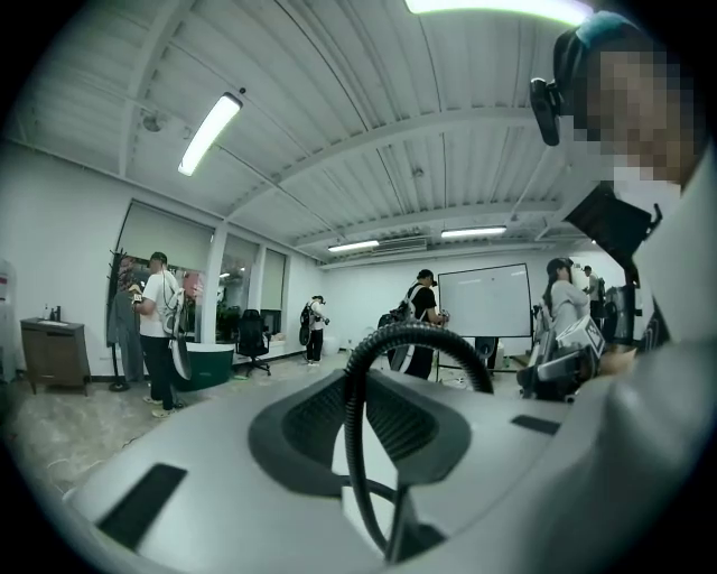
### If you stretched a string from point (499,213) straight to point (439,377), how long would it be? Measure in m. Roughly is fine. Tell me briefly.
The actual distance between point (499,213) and point (439,377) is close to 2.80 m.

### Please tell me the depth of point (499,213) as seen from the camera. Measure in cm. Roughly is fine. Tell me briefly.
Seen from the camera, point (499,213) lies at a depth of 204 cm.

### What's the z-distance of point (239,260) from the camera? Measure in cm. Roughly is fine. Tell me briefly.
The estimated depth of point (239,260) from the camera is 288 cm.

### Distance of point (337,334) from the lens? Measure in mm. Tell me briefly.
Looking through the camera, point (337,334) is about 4429 mm away.

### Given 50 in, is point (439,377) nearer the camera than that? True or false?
False.

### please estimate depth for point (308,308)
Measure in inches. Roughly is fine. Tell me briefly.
Point (308,308) is at a depth of 139 in.

